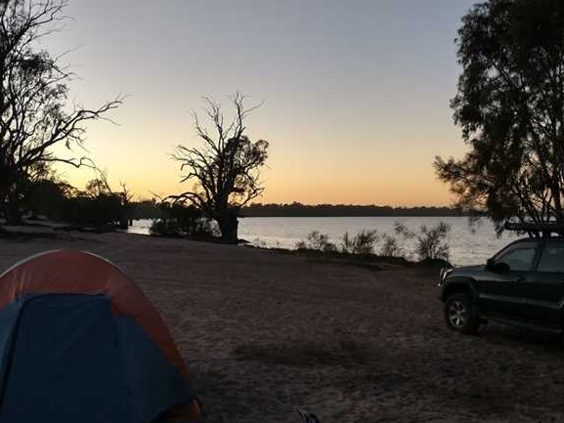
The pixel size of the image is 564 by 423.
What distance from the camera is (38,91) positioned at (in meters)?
32.1

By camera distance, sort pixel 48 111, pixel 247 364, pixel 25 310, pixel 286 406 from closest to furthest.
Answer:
1. pixel 25 310
2. pixel 286 406
3. pixel 247 364
4. pixel 48 111

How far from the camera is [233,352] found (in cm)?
979

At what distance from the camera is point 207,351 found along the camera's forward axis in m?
9.82

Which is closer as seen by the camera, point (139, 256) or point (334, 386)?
point (334, 386)

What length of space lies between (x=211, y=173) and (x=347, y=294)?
104ft

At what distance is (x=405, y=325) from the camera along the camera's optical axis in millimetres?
12770

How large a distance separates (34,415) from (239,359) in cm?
396

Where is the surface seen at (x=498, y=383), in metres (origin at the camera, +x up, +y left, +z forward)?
(-2.22, -2.80, 8.58)

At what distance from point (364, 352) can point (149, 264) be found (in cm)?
1490

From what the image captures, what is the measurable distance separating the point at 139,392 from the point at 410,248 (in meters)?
51.1

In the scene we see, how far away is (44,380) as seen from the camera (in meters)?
5.80

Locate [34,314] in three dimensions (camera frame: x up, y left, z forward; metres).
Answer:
(-0.95, 2.30, 6.05)

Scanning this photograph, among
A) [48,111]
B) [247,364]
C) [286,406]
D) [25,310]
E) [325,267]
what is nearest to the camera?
[25,310]

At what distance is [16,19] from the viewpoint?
31.1 meters

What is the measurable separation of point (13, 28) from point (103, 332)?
2907 cm

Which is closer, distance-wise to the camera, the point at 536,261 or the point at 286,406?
the point at 286,406

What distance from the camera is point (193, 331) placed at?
36.9ft

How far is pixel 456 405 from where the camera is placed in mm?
7514

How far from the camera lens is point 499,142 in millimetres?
27954

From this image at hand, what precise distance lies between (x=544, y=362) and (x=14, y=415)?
7.36 metres

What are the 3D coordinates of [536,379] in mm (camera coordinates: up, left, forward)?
(-2210, -3343, 8756)

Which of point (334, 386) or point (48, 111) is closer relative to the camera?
point (334, 386)
